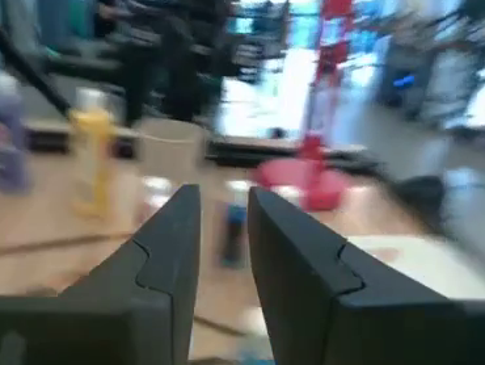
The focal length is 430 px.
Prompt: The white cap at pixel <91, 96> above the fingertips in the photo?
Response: Yes.

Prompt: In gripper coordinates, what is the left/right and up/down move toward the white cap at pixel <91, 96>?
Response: Move 13.3 cm left and 5.8 cm down.

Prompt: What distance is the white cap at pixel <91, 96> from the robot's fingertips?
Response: 44.2 cm, roughly.

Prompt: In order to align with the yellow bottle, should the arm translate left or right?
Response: My answer: left.

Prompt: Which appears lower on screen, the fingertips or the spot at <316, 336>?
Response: The spot at <316, 336> is lower in the image.

